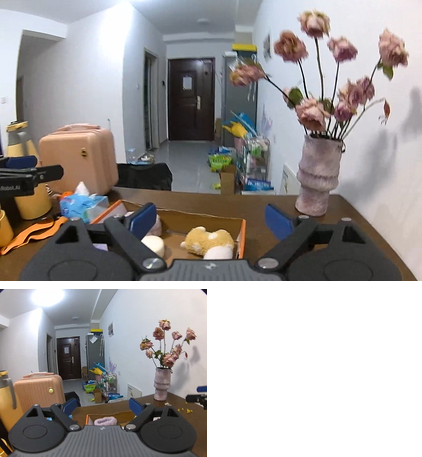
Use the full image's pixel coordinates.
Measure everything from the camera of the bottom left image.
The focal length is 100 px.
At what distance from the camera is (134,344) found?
133.6 centimetres

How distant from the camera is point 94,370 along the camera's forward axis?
280.6 centimetres

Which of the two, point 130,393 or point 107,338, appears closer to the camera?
point 130,393

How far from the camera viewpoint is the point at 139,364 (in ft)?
4.200

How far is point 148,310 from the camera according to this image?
2.854 ft

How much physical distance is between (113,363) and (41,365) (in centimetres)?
208.9

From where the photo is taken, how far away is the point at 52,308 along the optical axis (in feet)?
7.202

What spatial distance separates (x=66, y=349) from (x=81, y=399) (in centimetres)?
294.1

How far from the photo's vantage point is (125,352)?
167.0 centimetres

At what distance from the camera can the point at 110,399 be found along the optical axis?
1.892 meters

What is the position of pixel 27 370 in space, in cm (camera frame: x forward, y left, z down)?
(211.3, 213.5, -13.5)

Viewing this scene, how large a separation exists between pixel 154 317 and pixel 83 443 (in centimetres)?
115.9

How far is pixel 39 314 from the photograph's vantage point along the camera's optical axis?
193.9cm

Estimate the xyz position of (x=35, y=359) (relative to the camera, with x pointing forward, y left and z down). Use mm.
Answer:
(2150, 1840, -441)

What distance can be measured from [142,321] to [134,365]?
64.9 centimetres

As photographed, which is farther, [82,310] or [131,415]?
[82,310]
